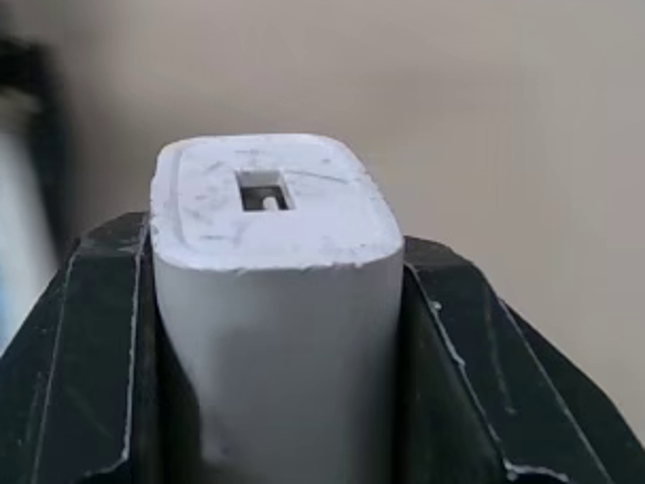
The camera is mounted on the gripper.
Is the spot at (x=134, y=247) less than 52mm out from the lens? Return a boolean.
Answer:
False
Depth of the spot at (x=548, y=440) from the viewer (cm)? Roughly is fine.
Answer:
7cm
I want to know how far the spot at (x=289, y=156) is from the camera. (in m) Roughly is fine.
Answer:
0.09m
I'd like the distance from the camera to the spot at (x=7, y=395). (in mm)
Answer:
62mm
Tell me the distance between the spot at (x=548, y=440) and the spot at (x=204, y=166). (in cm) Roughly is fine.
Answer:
4cm
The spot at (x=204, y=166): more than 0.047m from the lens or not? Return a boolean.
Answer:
True
